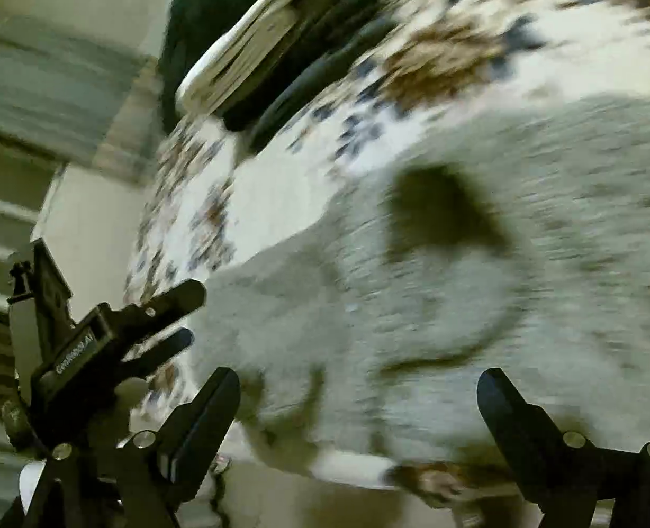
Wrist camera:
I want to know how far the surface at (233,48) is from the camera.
approx. 42.6 centimeters
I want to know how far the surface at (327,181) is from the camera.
approx. 38.9 centimeters
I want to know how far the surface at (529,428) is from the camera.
approx. 6.5 centimeters
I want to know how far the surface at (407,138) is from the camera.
approx. 31.1 centimeters
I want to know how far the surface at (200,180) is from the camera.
approx. 75.0 centimeters
